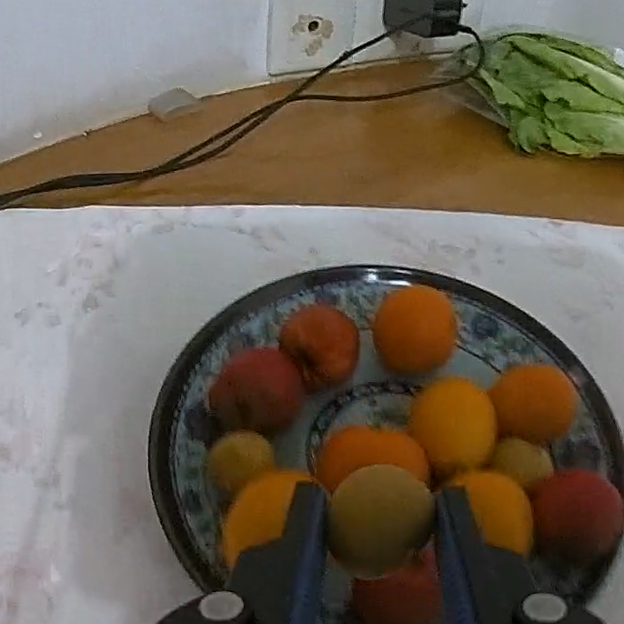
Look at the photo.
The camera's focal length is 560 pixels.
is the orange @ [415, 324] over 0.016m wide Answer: Yes
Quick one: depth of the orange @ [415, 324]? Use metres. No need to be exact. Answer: I'd estimate 0.21m.
